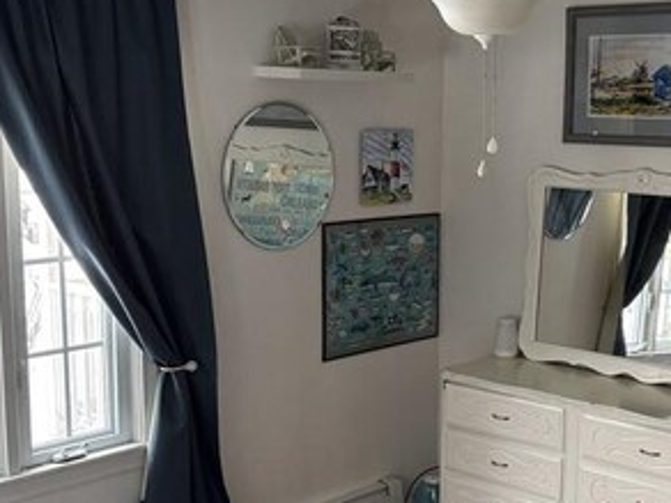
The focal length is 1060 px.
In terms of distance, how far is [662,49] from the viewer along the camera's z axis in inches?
156

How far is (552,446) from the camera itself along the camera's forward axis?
13.0 ft

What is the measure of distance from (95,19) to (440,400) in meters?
2.14

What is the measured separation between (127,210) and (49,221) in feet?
0.82

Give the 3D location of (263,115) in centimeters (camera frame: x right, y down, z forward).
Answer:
(-27, -51, 406)

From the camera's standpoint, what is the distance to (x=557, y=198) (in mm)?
4374

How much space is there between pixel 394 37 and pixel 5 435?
7.33 feet

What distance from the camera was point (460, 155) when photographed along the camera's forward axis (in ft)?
15.5

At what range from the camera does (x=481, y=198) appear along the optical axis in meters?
4.67

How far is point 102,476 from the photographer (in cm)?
373

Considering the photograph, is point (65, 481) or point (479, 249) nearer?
point (65, 481)

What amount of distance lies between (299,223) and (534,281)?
1.03m

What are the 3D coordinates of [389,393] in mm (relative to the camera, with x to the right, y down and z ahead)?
(245, 640, 4736)

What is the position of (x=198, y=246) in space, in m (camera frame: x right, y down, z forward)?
(-0.48, -0.01, 3.83)

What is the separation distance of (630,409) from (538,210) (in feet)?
3.35

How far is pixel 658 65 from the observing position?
399 centimetres

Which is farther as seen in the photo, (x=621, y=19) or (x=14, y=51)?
(x=621, y=19)

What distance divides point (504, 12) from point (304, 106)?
2.11 meters

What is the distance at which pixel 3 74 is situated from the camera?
3280 millimetres

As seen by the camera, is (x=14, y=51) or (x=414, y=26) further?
(x=414, y=26)

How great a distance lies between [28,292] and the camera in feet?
11.8
